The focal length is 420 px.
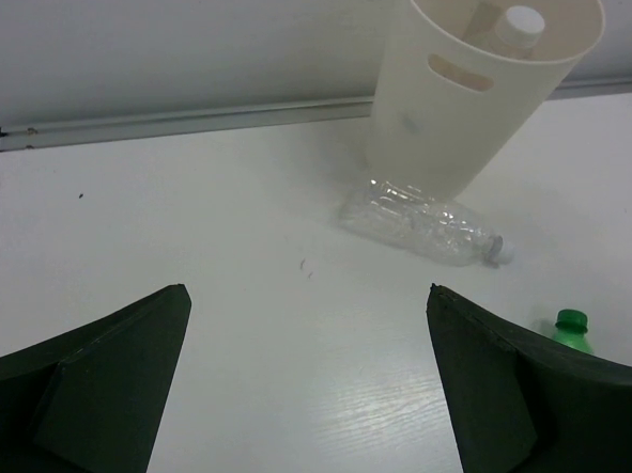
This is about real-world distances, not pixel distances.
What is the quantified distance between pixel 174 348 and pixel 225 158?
0.446m

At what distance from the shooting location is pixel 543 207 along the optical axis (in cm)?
57.3

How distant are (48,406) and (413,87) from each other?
0.398m

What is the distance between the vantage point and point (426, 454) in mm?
414

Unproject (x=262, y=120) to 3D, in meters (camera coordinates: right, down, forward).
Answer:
(-0.076, -0.166, 0.601)

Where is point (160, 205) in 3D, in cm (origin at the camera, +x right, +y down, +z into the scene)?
(-19.0, -3.8, 51.6)

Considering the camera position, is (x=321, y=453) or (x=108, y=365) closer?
(x=108, y=365)

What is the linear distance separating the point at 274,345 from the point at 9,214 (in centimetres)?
34.9

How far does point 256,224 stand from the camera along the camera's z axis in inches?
20.32

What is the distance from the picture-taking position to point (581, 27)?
1.275ft

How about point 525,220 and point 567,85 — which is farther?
point 567,85

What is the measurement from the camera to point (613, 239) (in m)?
0.560

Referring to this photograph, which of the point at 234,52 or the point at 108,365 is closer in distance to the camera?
the point at 108,365

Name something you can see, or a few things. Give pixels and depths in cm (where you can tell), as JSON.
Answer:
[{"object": "bin", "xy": [479, 104], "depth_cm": 37.9}, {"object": "clear bottle", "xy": [419, 221]}]

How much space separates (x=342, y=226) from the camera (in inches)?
20.73

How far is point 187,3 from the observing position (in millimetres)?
494

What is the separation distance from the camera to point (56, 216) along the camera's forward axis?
1.628 feet

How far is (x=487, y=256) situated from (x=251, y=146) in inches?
13.30
